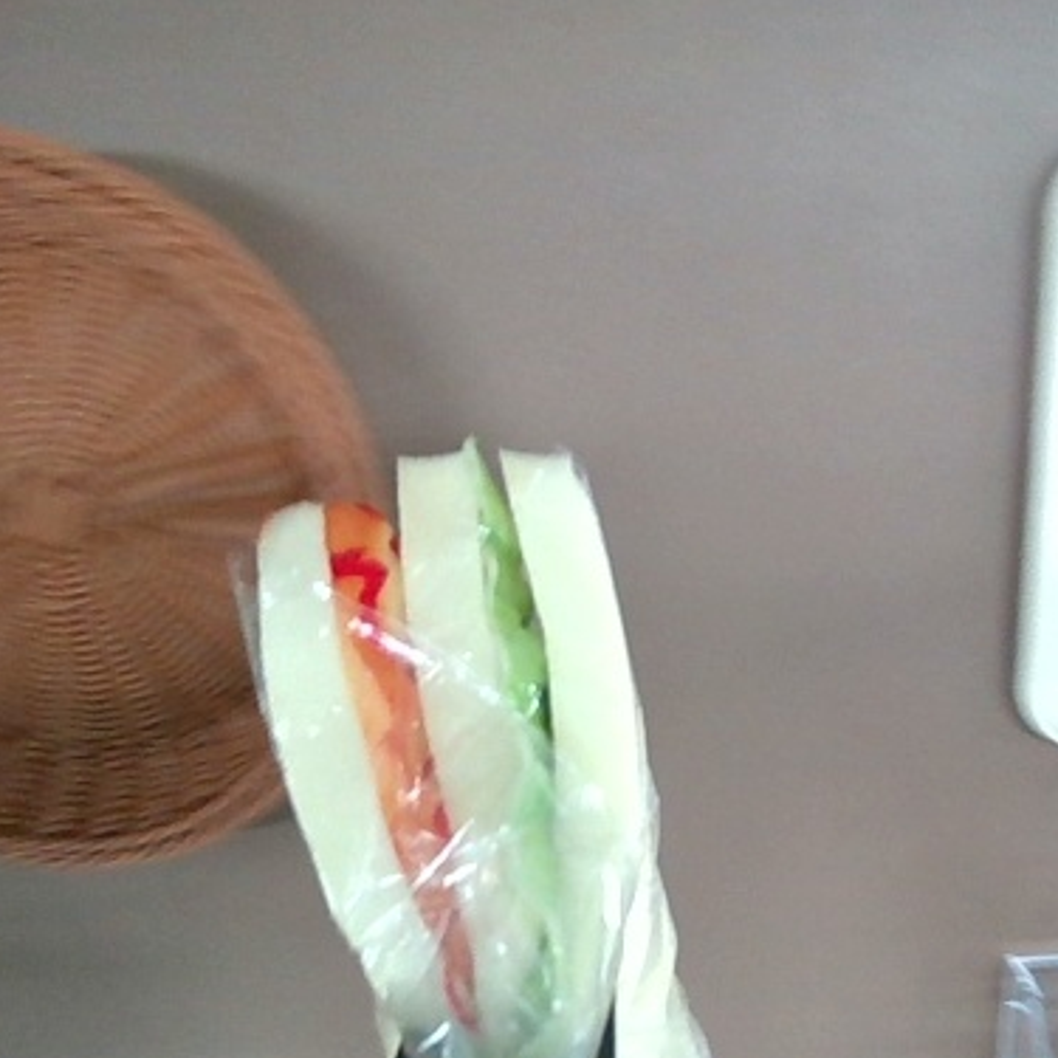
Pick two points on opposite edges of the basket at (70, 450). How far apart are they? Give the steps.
Physical span: about 28.5 cm
Opposite edges: (70, 150), (70, 861)
Span in pixels = 861 - 150 = 711 px
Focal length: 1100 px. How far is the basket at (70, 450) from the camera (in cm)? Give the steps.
Depth = focal length * physical span / span in pixels = 1100 * 28.5 / 711 = 44.1 cm
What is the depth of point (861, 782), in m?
0.532
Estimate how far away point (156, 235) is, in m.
0.388
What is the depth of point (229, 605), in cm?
47.8
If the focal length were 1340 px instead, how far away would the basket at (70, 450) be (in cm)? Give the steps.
Depth = focal length * physical span / span in pixels = 1340 * 28.5 / 711 = 53.7 cm
